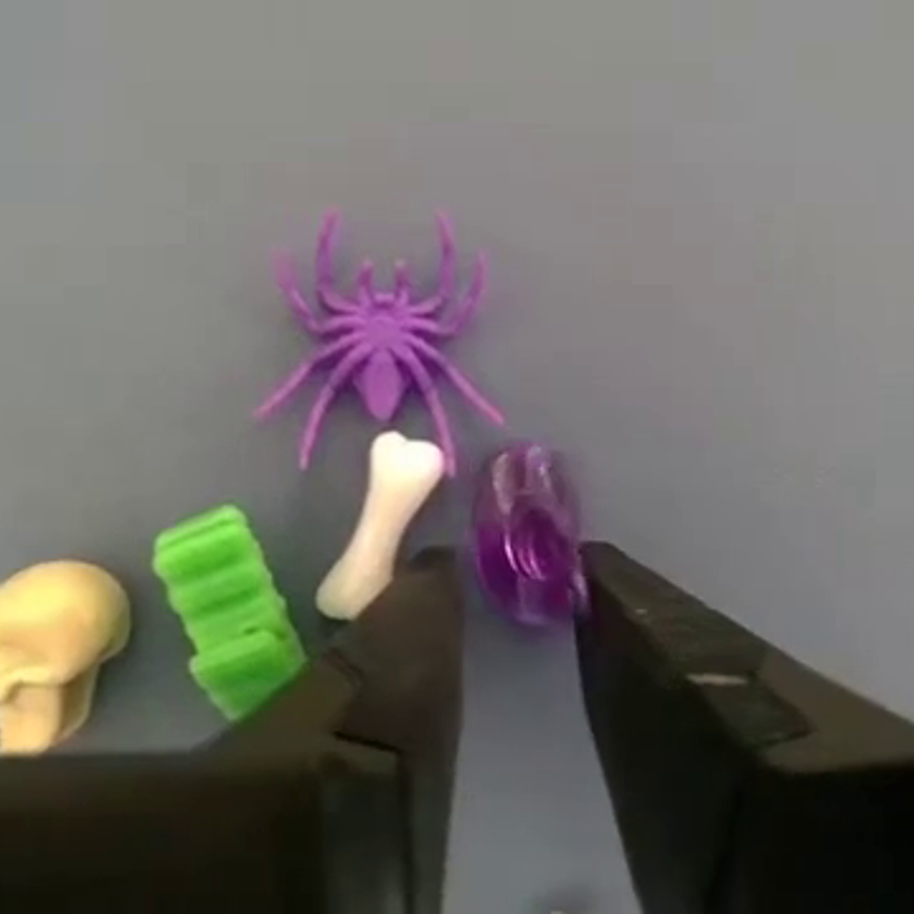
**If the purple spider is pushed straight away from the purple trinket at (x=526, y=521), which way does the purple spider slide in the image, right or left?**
left

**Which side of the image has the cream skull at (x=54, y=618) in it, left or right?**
left

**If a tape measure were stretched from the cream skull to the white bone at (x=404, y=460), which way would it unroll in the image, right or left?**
right

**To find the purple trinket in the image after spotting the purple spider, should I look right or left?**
right

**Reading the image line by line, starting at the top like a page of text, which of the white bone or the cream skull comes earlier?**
the white bone

